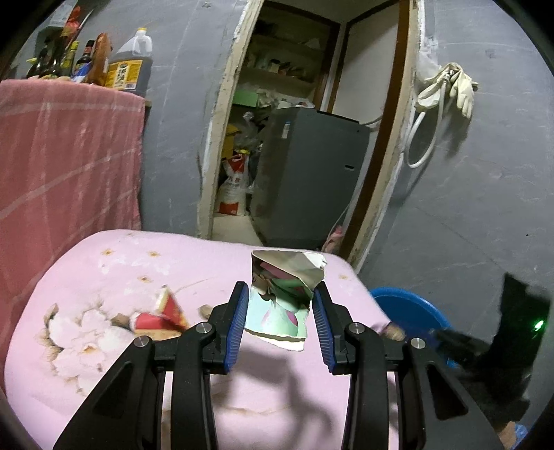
How far is the spot at (387, 180) from me, looking through this camera, in millimetres? Answer in a sentence.
=> Judging by eye, the spot at (387, 180) is 810 mm from the camera.
How far is the spot at (220, 260) from me, looking through this camera, in millimetres? Answer in a sentence.
=> Judging by eye, the spot at (220, 260) is 286 mm from the camera.
How far is the spot at (169, 142) from me, looking through this camera, in millimetres? Answer in a sentence.
=> Judging by eye, the spot at (169, 142) is 547 mm from the camera.
How far is the spot at (335, 271) from me, looking through this camera, in millimetres? Answer in a sentence.
=> Judging by eye, the spot at (335, 271) is 314 mm from the camera.
How far is the spot at (100, 295) from me, looking through this camera, in millimetres? Answer in a sentence.
=> Judging by eye, the spot at (100, 295) is 158 mm from the camera.
How far is the spot at (244, 68) from me, looking through this camera, in millimetres? Answer in a sentence.
=> Judging by eye, the spot at (244, 68) is 1413 mm from the camera.
